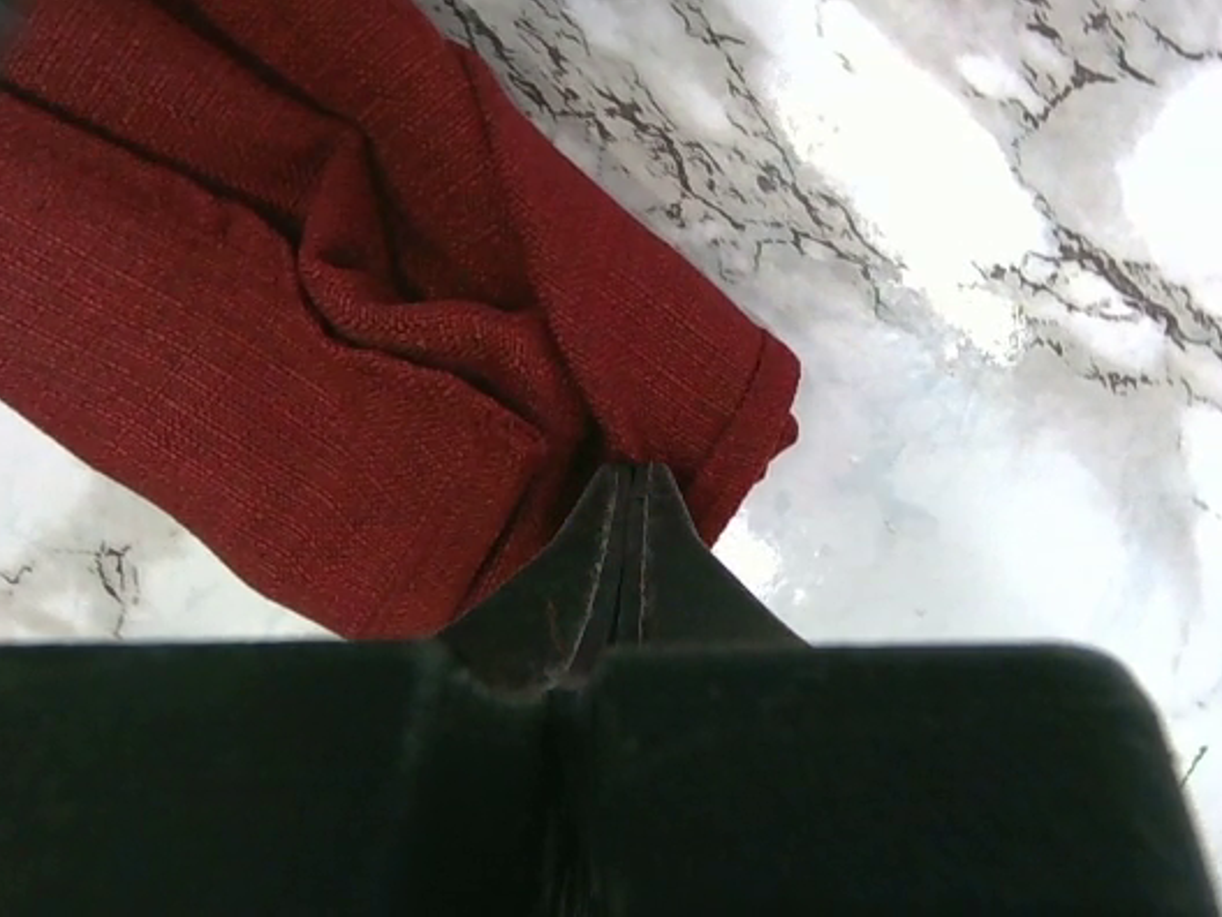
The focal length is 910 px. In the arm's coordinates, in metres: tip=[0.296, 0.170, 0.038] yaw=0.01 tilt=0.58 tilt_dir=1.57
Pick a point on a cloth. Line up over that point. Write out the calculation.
Cloth: pixel (258, 244)
Going straight down, the gripper lands at: (639, 433)
Offset right in the image ≈ -0.059 m
Offset up in the image ≈ 0.040 m
Image right, in the arm's axes = (cos(yaw), sin(yaw)) = (cos(0.01), sin(0.01)) = (1.000, 0.010)
Image up, in the arm's axes = (-sin(yaw), cos(yaw)) = (-0.010, 1.000)
Move = offset right × image right + offset up × image up = -0.059 × (1.000, 0.010) + 0.040 × (-0.010, 1.000) = (-0.059, 0.039) m
New position = tip + move = (0.296, 0.170) + (-0.059, 0.039) = (0.237, 0.209) m
Length of the move = √((-0.059)² + 0.039²) = 0.071 m
Already lined up (within 0.02 m)? 0.071 ≥ 0.02, so no
